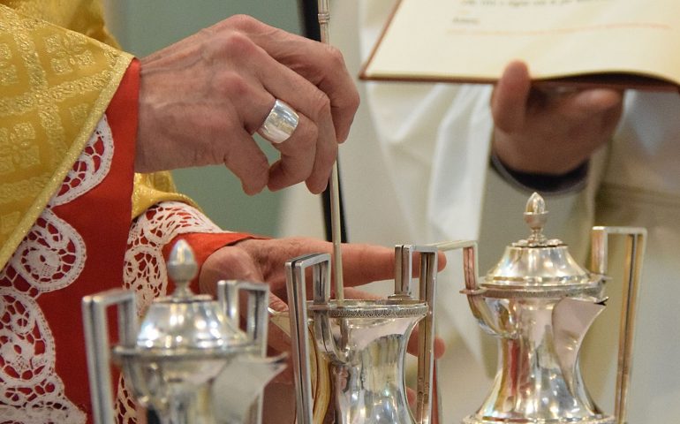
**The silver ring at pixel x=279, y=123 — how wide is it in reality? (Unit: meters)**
Best guess: 0.020m.

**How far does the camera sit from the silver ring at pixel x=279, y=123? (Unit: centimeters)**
I'd say 84.8cm.

